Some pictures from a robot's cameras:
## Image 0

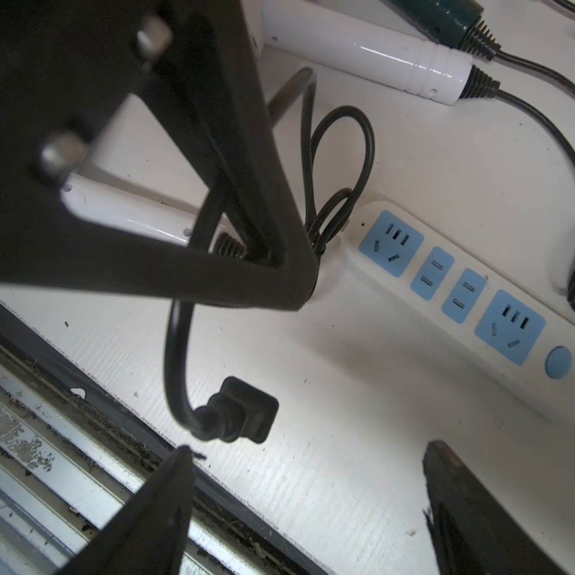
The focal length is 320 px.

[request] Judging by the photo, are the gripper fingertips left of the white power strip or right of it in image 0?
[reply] left
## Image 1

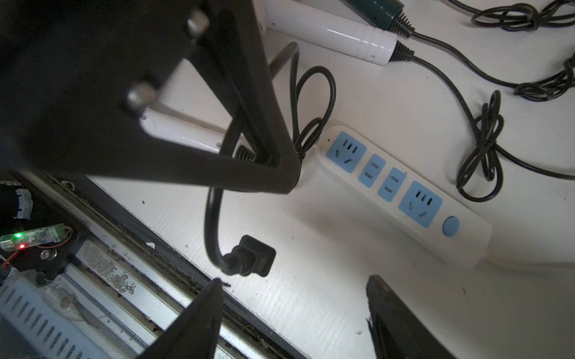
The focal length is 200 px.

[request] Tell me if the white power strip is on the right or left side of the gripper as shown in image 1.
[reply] right
